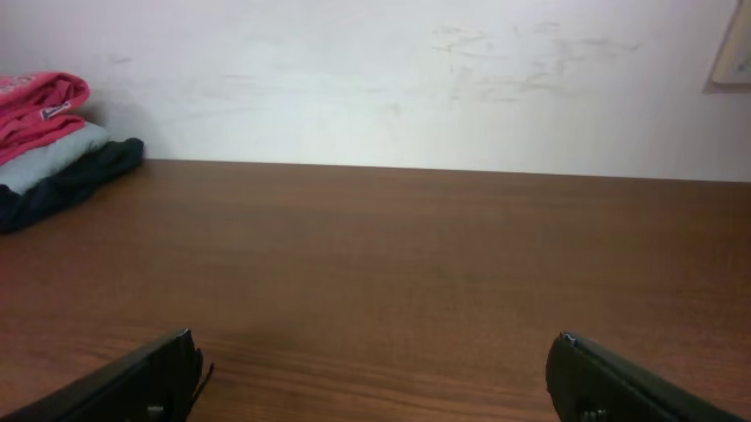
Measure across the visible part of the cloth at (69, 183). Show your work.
Actual size ≈ 5.3 cm
Opposite edges: (64, 169), (78, 203)
Size in the image = √((78 − 64)² + (203 − 169)²) = 37 px
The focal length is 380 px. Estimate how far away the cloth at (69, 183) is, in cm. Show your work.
Distance from the camera = focal length × actual size ÷ size in the image = 380 × 5.3 ÷ 37 = 54.4 cm
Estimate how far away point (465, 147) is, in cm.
59.3
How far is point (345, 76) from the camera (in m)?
0.573
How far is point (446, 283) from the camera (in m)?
0.375
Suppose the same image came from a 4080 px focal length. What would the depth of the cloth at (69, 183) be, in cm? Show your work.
Distance from the camera = focal length × actual size ÷ size in the image = 4080 × 5.3 ÷ 37 = 584.4 cm
